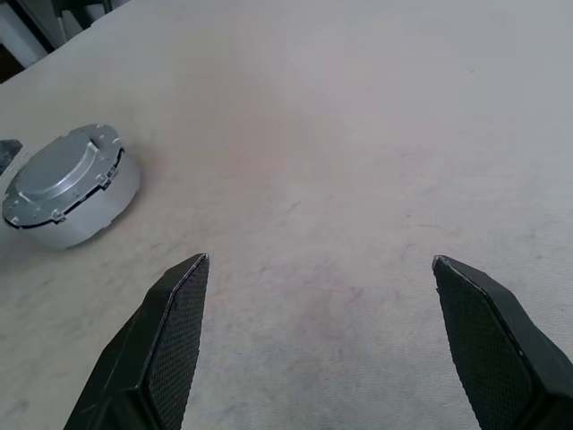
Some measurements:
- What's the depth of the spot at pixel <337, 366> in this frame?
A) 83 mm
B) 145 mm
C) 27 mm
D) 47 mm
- B
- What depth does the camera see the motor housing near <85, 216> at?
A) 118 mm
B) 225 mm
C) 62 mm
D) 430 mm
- B
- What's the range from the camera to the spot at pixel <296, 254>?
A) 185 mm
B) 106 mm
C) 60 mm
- A
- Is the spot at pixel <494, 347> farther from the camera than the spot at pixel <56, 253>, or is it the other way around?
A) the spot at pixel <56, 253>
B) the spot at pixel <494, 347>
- A
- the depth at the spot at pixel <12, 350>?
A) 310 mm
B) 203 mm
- B
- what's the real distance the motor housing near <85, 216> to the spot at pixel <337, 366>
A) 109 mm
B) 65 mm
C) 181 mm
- C
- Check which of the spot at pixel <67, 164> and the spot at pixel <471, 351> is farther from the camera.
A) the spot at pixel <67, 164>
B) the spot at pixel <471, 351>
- A
